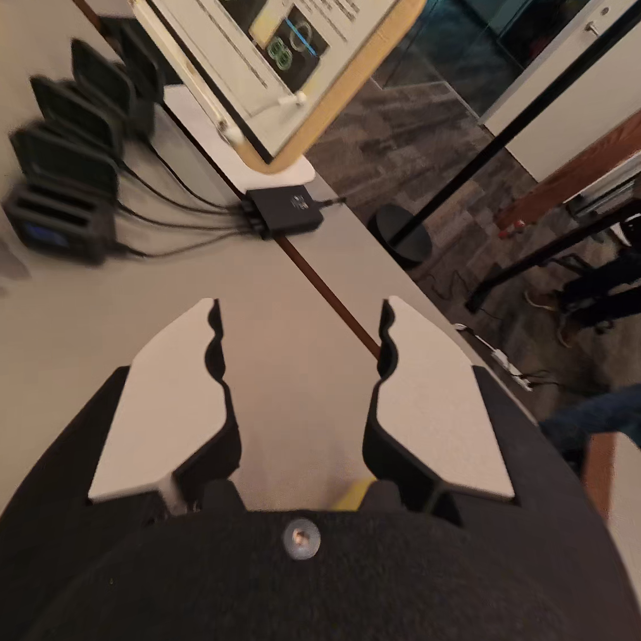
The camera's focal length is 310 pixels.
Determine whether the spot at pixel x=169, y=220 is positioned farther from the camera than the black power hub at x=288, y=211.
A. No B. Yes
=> A. No
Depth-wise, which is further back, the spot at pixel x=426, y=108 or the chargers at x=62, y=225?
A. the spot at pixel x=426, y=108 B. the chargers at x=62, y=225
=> A. the spot at pixel x=426, y=108
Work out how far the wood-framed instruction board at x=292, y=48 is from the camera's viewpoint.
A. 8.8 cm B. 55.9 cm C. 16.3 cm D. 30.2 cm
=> D. 30.2 cm
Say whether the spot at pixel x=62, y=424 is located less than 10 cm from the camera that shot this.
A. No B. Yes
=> A. No
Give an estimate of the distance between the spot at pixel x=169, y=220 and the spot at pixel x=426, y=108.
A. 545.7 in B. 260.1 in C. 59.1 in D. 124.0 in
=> D. 124.0 in
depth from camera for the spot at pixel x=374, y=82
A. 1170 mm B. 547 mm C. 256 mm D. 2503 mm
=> D. 2503 mm
